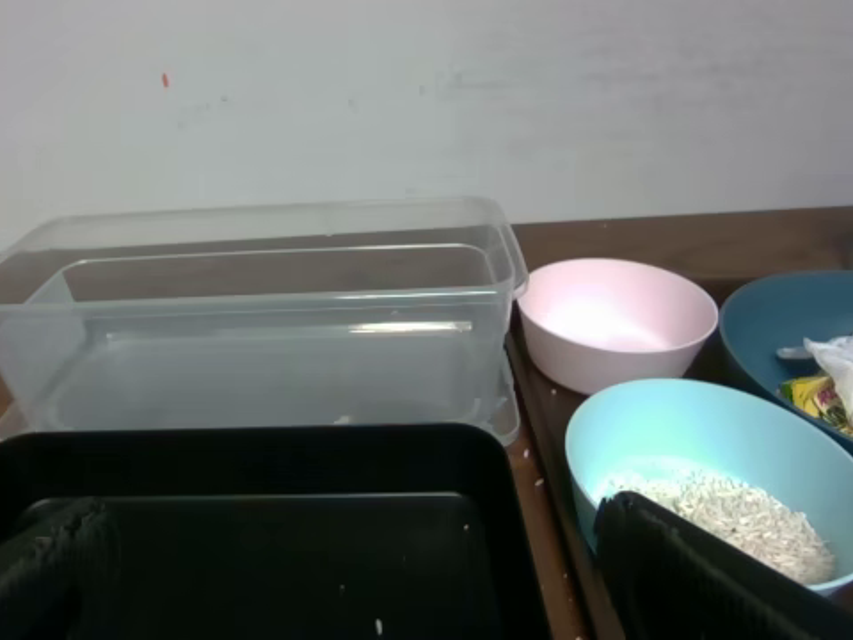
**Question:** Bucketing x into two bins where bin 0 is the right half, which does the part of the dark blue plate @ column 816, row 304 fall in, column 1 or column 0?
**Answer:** column 0

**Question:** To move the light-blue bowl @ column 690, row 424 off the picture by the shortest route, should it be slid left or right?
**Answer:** right

